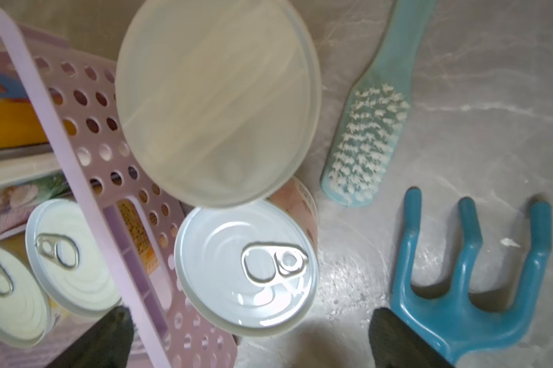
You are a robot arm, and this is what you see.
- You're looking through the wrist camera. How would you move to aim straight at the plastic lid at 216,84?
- 11 mm to the left, 74 mm up
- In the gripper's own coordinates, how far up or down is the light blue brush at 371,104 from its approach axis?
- 57 mm up
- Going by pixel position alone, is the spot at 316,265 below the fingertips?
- no
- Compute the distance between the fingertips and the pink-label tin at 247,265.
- 40 mm
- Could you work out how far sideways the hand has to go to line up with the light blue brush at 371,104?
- 69 mm to the right
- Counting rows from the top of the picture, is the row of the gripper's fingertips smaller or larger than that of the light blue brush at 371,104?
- larger
